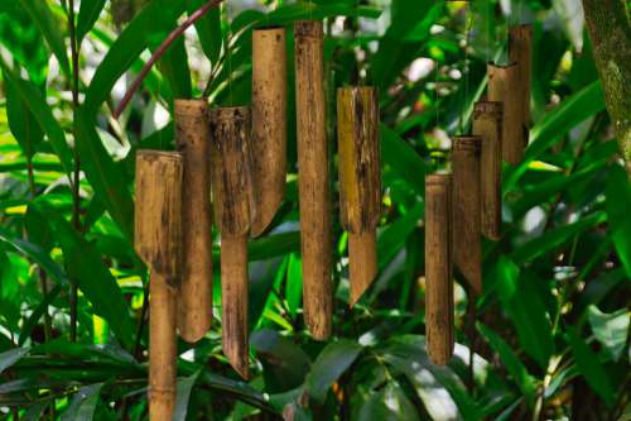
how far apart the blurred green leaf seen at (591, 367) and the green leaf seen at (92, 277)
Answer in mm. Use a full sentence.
The distance of the blurred green leaf seen at (591, 367) from the green leaf seen at (92, 277) is about 697 mm.
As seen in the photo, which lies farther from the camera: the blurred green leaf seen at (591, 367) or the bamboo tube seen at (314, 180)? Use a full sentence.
Ranking the blurred green leaf seen at (591, 367) and the bamboo tube seen at (314, 180) by depth, the farther comes out as the blurred green leaf.
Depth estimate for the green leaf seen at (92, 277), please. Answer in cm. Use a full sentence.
The range from the camera to the green leaf seen at (92, 277) is 236.7 cm.
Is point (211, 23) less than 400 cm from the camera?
yes
